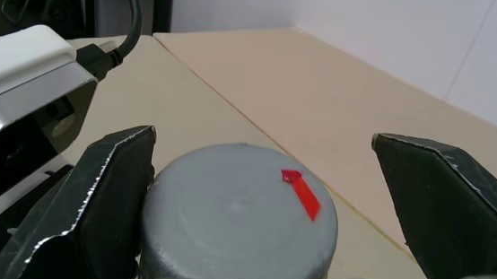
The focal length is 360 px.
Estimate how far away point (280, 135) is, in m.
0.442
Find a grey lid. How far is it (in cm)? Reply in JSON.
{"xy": [225, 222], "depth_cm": 7.3}
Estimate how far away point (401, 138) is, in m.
0.091
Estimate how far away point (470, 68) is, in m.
0.617
